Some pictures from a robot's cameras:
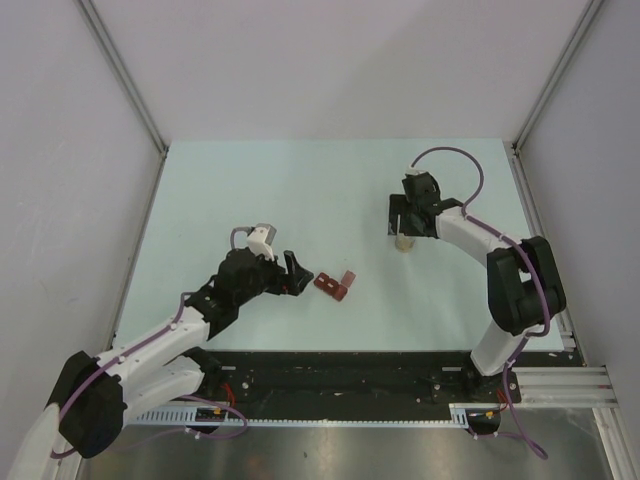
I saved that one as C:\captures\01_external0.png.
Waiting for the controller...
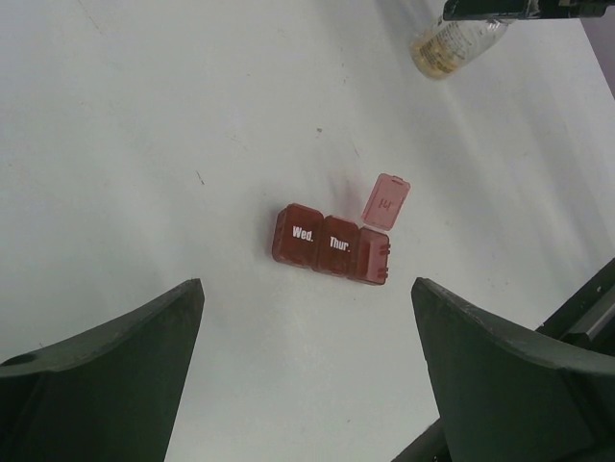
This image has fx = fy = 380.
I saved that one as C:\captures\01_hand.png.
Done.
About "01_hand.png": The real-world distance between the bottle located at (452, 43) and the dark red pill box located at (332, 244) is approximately 22.3 cm.
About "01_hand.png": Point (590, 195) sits 47.0 cm from the camera.
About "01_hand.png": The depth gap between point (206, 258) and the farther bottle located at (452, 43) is 9.4 cm.
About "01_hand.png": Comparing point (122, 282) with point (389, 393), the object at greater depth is point (389, 393).
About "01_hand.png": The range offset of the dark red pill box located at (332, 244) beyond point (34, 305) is 6.3 cm.
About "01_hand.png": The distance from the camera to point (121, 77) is 23.7 cm.
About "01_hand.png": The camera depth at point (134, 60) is 24.3 cm.
